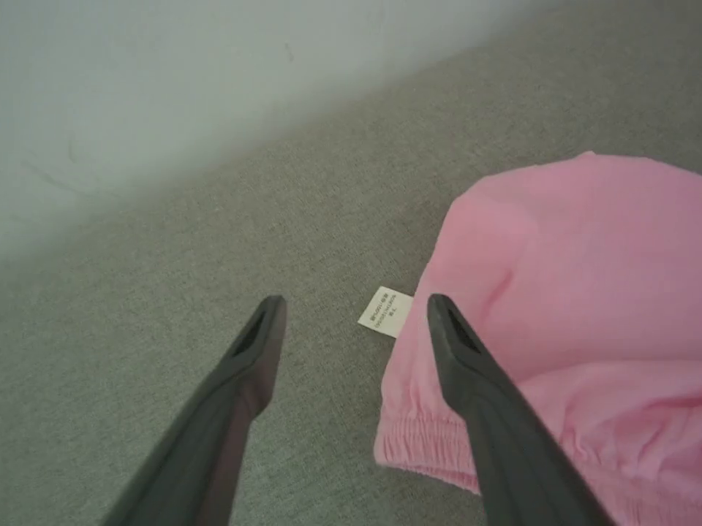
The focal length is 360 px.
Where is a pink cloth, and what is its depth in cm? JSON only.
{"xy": [635, 292], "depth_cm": 17.8}
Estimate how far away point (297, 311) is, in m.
0.22
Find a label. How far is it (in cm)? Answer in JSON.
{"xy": [386, 312], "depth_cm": 21.4}
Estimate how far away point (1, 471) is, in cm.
19.4
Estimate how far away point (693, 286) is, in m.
0.18
